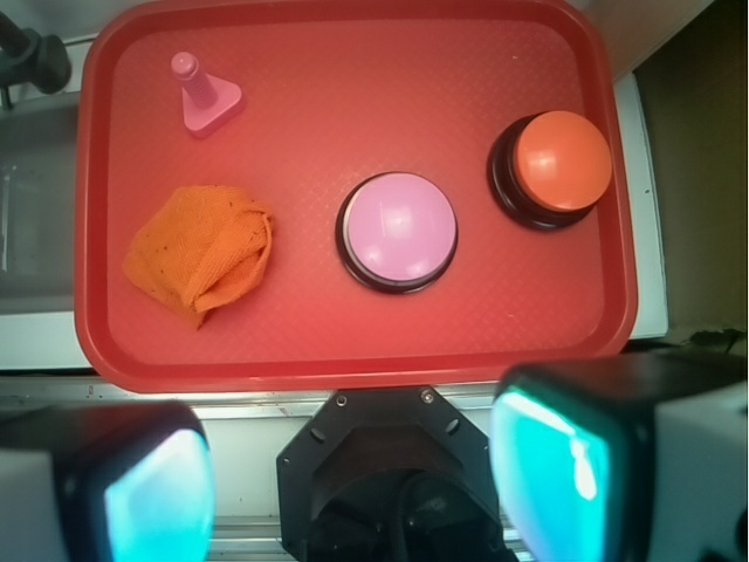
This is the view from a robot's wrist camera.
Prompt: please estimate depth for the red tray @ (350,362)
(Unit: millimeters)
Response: Approximately 279 mm

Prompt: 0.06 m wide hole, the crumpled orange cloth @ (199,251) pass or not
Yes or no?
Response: No

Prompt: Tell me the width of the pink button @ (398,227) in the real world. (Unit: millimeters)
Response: Approximately 80 mm

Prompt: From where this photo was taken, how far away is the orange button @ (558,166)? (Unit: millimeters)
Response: Approximately 256 mm

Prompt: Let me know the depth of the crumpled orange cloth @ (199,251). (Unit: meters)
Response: Approximately 0.252 m

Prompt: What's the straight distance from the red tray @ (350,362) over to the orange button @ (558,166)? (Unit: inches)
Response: Approximately 7.8 in

